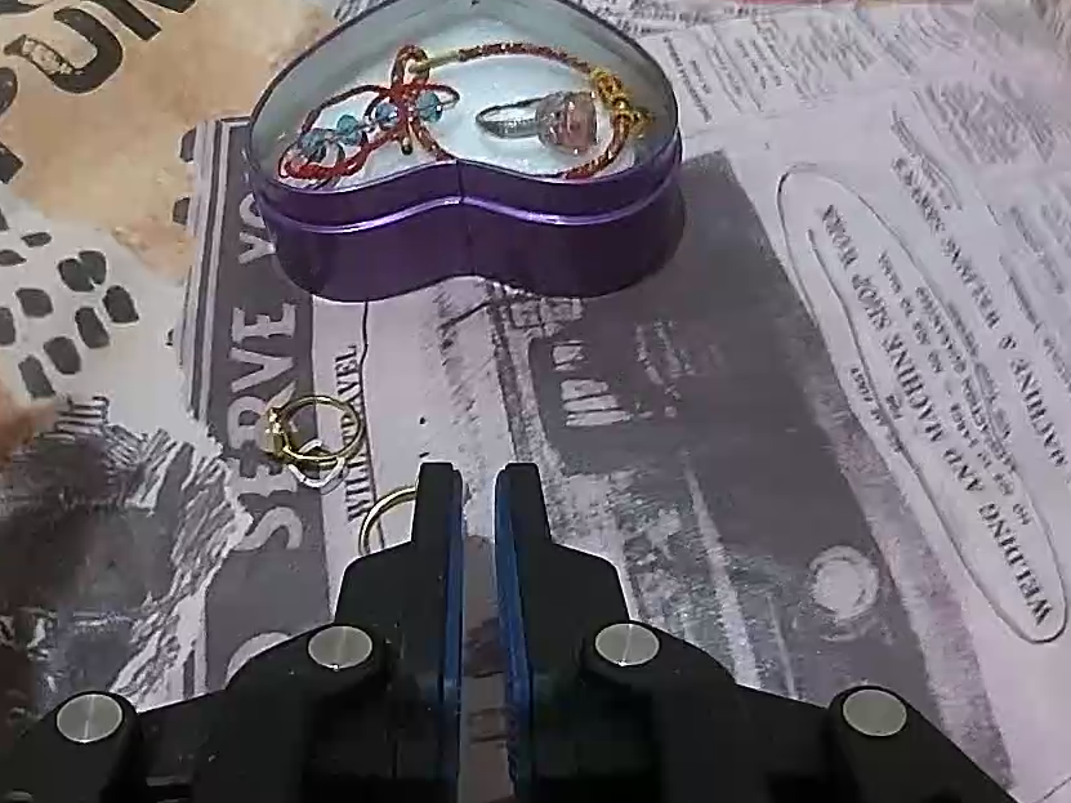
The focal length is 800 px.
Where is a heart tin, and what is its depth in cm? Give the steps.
Location: (476, 230)
Edge pixels: (247, 139), (679, 129)
Size in pixels = sqrt((679 - 247)^2 + (139 - 129)^2) = 432 px
Physical size ≈ 10.0 cm
Depth = focal length * physical size / size in pixels = 800 * 10.0 / 432 = 18.5 cm
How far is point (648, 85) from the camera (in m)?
0.183
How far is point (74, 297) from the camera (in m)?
0.175
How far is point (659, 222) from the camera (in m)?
0.176
